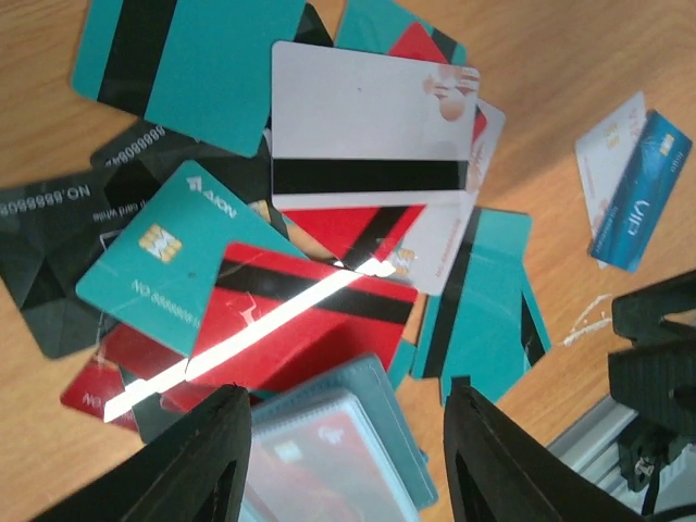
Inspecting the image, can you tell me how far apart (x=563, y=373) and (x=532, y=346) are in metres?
0.04

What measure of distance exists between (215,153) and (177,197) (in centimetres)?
1.8

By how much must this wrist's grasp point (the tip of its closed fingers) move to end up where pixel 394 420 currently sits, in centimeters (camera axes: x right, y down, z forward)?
(2.0, 3.4, 8.3)

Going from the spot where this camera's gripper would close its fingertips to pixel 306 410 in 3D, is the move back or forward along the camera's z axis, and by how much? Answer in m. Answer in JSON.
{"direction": "forward", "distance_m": 0.060}

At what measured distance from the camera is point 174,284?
0.457ft

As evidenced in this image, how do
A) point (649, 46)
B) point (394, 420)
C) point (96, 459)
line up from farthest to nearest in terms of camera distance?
1. point (649, 46)
2. point (394, 420)
3. point (96, 459)

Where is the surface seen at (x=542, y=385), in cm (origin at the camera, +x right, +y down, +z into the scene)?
(12.1, 7.8, 26.0)

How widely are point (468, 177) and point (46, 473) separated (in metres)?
0.19

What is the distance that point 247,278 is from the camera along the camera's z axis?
5.87 inches

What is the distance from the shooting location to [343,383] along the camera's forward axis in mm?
161

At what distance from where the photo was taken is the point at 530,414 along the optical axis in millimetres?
263

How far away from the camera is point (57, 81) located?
0.374ft

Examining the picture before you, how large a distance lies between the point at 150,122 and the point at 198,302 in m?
0.06

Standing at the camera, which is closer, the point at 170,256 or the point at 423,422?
the point at 170,256

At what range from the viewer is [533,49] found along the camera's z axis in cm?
18.1

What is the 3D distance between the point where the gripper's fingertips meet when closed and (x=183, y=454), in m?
0.04

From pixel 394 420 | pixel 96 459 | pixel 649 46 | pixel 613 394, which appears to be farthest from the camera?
pixel 649 46

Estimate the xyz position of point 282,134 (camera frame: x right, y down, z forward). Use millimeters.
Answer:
(-21, -41, 143)

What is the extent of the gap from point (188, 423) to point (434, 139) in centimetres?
13.8

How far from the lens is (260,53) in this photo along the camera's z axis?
133 mm

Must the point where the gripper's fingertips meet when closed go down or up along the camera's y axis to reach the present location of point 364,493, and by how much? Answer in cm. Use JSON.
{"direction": "down", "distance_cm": 6.6}

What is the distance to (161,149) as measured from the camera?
12.9cm

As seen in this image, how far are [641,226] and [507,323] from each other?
0.11m

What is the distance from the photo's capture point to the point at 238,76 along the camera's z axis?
13.2 cm

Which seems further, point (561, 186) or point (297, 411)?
point (561, 186)

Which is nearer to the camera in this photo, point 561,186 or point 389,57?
point 389,57

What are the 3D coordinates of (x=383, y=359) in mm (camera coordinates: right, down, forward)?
(17, 45, 187)
